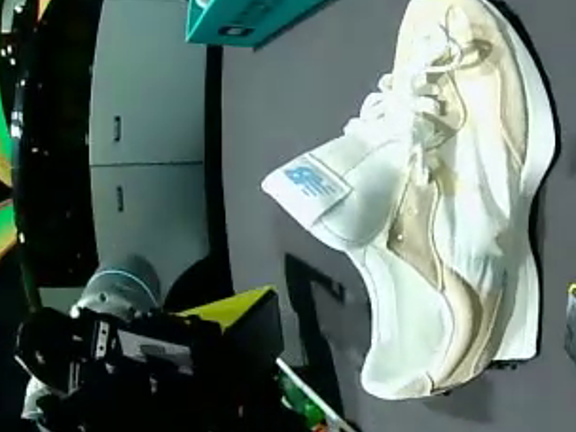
Is the gap between the camera and point (184, 74) smaller than 1 m?
(A) No
(B) Yes
Answer:
(A)
Estimate depth: point (421, 340).
(A) 0.51 m
(B) 0.24 m
Answer:
(B)
Please determine whether point (319, 216) is closer to the camera than point (137, 0).
(A) Yes
(B) No
Answer:
(A)
What's the 3D distance point (137, 0) to the shoe @ (453, 207)?
(A) 2.67 m
(B) 5.25 m
(C) 10.32 m
Answer:
(A)
The shoe @ (453, 207) is how far from the camera?
(A) 0.11 m
(B) 0.06 m
(C) 0.21 m
Answer:
(C)
depth from camera for point (175, 271)
(A) 2.63 m
(B) 12.40 m
(C) 5.71 m
Answer:
(A)
Give the 3D distance separating point (239, 273) and point (201, 245).
(A) 1.75 m
(B) 1.16 m
(C) 0.77 m
(D) 2.65 m
Answer:
(A)
